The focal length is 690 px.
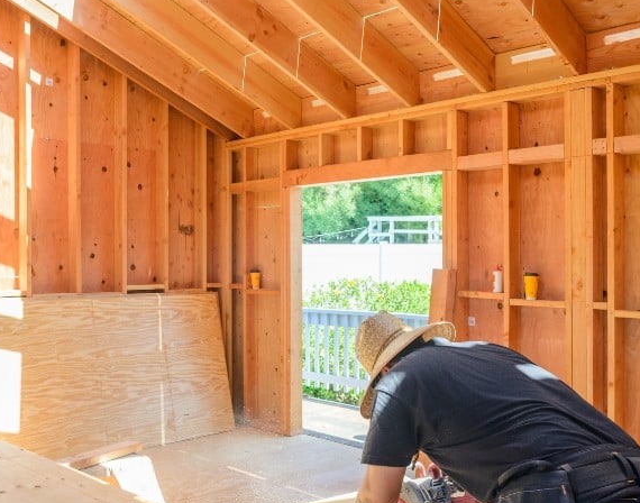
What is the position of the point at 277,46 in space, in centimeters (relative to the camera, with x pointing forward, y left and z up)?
(543, 34, 162)

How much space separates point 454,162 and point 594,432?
350cm

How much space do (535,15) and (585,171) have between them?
1049mm

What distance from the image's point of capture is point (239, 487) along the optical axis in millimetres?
4968

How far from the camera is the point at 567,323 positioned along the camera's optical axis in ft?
15.1

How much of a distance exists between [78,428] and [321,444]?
216 cm

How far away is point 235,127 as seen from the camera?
22.3 feet

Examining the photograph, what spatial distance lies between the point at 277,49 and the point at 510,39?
175 cm

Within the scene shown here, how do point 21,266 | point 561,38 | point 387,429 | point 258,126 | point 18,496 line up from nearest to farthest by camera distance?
point 387,429 < point 18,496 < point 561,38 < point 21,266 < point 258,126

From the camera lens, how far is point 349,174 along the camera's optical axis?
19.5ft

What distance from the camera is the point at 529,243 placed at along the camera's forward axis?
500 centimetres

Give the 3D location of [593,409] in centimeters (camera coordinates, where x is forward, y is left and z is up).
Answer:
(208, -81, -47)

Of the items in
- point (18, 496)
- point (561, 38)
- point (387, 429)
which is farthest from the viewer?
point (561, 38)

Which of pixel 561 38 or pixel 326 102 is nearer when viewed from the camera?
pixel 561 38

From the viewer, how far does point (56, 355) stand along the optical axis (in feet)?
18.8

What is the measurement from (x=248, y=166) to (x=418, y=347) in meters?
5.09

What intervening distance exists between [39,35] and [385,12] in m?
3.08

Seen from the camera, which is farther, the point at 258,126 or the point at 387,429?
the point at 258,126

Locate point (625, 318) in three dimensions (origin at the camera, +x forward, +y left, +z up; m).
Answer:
(4.47, -1.94, -0.43)

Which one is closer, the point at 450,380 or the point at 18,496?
the point at 450,380

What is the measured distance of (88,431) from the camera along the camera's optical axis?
19.0 ft

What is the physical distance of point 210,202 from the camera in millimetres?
7241

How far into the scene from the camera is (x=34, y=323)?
561 centimetres
